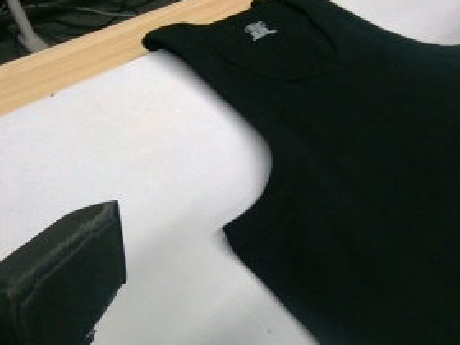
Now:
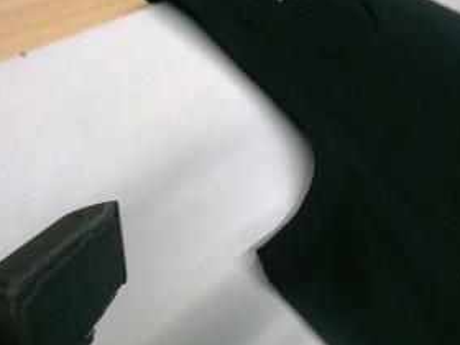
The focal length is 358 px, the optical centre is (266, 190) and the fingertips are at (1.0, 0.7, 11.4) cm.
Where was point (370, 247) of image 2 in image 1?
[317, 225]
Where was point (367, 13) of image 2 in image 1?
[328, 45]
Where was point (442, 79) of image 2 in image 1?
[391, 93]
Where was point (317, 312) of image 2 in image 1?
[271, 274]
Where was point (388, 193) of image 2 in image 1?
[335, 183]
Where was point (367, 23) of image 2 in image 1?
[328, 53]
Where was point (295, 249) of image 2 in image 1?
[254, 226]
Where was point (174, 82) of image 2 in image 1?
[165, 108]
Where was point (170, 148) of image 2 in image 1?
[158, 157]
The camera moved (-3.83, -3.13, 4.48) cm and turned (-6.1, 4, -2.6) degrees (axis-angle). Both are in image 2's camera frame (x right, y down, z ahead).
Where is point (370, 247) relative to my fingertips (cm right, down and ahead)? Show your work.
Match in image 1: (317, 225)
Lens distortion: small
With the camera's turn undone = (317, 225) rotated by (6.1, -4, 2.6) degrees = (291, 188)
Parallax in x = 291 − 370 = -79 px
Pixels from centre = 291 − 266 = 25 px
Depth = (focal length × move right − pixels from centre × move ahead) / parallax = (358 × (-3.83) − 25 × 4.48) / (-79) = (-1371.14 − 112) / (-79) = -1483.14 / (-79) = 18.8 cm
Right of the camera = (x − centre x) × depth / focal length = (370 − 266) × 18.8 / 358 = 5.5 cm
Down from the camera = (y − centre y) × depth / focal length = (247 − 190) × 18.8 / 358 = 3.0 cm
Offset = (right, down, depth) − fingertips = (5.5, 3.0, 18.8) − (1.0, 0.7, 11.4) = (4.5, 2.3, 7.4) cm
Between the fingers? no
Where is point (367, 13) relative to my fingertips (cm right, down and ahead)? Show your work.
Match in image 1: (328, 45)
Lens distortion: small
With the camera's turn undone = (328, 45) rotated by (6.1, -4, 2.6) degrees = (313, 3)
Parallax in x = 313 − 367 = -54 px
Pixels from centre = 313 − 266 = 47 px
Depth = (focal length × move right − pixels from centre × move ahead) / parallax = (358 × (-3.83) − 47 × 4.48) / (-54) = (-1371.14 − 210.56) / (-54) = -1581.7 / (-54) = 29.3 cm
Right of the camera = (x − centre x) × depth / focal length = (367 − 266) × 29.3 / 358 = 8.3 cm
Down from the camera = (y − centre y) × depth / focal length = (13 − 190) × 29.3 / 358 = -14.5 cm
Offset = (right, down, depth) − fingertips = (8.3, -14.5, 29.3) − (1.0, 0.7, 11.4) = (7.3, -15.2, 17.9) cm
Between the fingers? no
